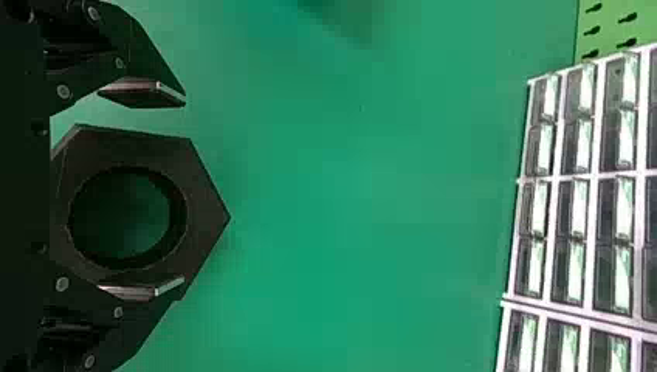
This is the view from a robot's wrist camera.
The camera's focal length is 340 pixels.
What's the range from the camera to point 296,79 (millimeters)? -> 268 millimeters, roughly.
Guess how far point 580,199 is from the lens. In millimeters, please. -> The camera is 399 millimeters from point 580,199.
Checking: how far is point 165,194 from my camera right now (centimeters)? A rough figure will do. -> Approximately 21 centimeters.
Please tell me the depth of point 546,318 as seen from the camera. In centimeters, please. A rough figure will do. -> Its depth is about 39 centimeters.
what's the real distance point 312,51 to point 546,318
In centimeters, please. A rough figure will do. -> They're about 39 centimeters apart.
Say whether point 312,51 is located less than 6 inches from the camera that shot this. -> No
